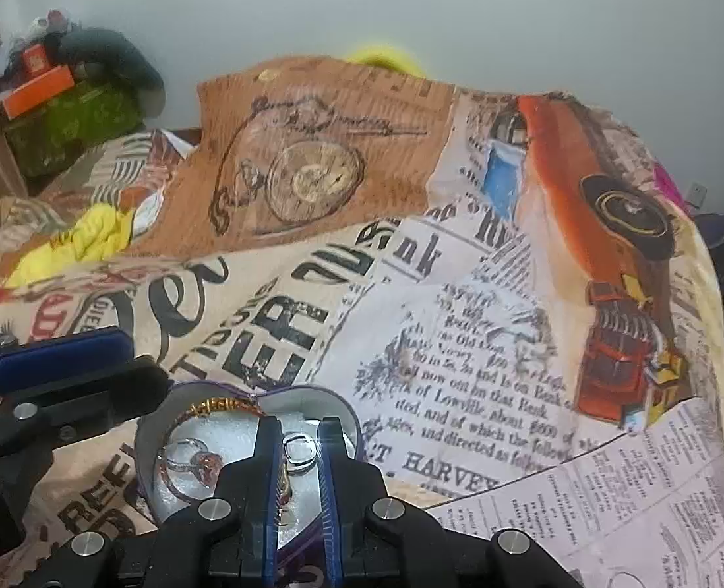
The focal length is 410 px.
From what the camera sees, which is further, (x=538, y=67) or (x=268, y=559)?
(x=538, y=67)

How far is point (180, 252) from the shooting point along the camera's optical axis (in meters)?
0.495

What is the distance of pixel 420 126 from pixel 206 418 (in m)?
0.476

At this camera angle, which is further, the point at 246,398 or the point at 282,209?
the point at 282,209

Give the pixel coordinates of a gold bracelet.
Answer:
[216, 406]

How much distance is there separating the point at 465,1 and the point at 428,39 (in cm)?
18.7

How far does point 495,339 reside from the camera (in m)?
0.237

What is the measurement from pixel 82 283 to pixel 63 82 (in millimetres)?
1276

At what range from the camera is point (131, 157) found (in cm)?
88.0

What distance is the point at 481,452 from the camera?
18.6cm

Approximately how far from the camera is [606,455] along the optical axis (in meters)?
0.180

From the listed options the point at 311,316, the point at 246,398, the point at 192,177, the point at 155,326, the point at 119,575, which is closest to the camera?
the point at 119,575

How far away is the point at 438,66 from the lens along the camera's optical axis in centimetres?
116.2

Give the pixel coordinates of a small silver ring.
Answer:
(299, 449)

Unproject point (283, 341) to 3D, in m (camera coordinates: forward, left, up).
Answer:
(0.235, 0.046, -0.028)

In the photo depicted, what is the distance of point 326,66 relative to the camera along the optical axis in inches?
24.44

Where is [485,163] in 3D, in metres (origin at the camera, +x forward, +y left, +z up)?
(0.488, -0.162, 0.166)

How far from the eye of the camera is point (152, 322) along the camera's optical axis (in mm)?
267

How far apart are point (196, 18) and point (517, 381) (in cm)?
158.1
